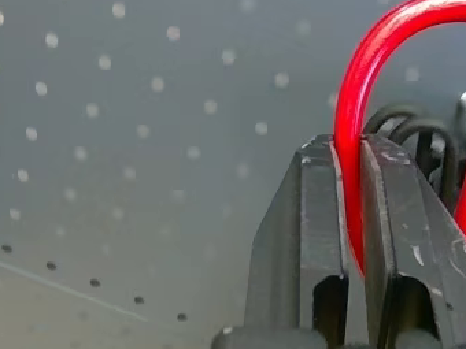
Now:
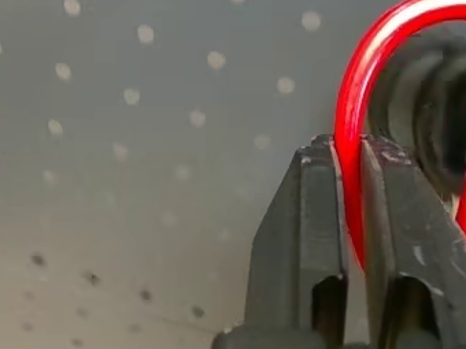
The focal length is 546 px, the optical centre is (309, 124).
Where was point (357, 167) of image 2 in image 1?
on the gripper
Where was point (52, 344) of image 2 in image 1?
[55, 346]
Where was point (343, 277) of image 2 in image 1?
on the gripper
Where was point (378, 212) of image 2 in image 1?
on the gripper
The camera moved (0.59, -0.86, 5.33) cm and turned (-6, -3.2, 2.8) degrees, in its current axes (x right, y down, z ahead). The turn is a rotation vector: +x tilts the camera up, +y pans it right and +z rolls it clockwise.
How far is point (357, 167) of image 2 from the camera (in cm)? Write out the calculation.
Match in image 1: it moves with the camera, so can't triangulate
Depth ~ 11.7 cm
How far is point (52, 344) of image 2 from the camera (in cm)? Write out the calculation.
Match in image 1: (55, 346)
Lens distortion: small
Corrected for the turn = (55, 346) rotated by (6, 3.2, -2.8) degrees = (109, 288)
Parallax in x = 109 - 52 = 57 px
Pixels from centre = 109 - 309 = -200 px
Depth = (focal length * move right - pixels from centre * move ahead) / parallax = (546 * 0.59 - (-200) * 5.33) / 57 = (322.14 - (-1066)) / 57 = 1388.14 / 57 = 24.4 cm
